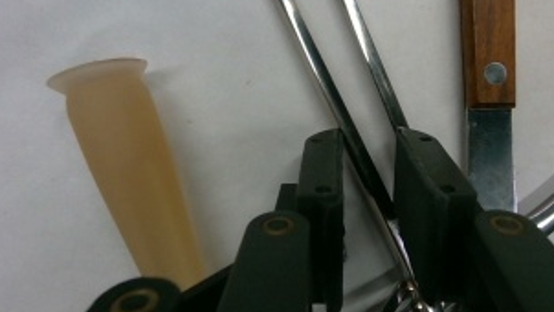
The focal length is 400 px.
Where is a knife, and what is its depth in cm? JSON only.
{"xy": [485, 120], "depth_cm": 11.3}
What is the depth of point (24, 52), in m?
0.098
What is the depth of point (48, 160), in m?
0.099
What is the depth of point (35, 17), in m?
0.098
